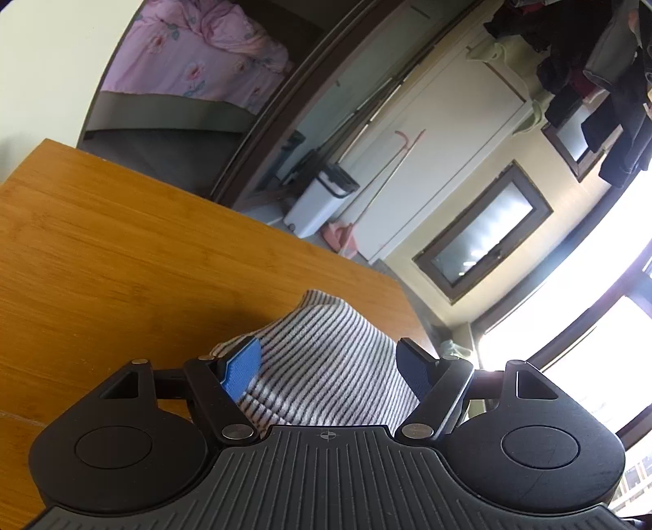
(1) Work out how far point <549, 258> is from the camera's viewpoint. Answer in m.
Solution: about 1.608 m
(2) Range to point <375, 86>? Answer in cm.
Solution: about 154.4 cm
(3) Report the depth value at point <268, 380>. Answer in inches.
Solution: about 5.4 in
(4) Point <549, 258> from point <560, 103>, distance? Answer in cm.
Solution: about 115.0 cm
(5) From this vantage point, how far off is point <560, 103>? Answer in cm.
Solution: about 77.8 cm
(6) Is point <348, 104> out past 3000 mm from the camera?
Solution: no
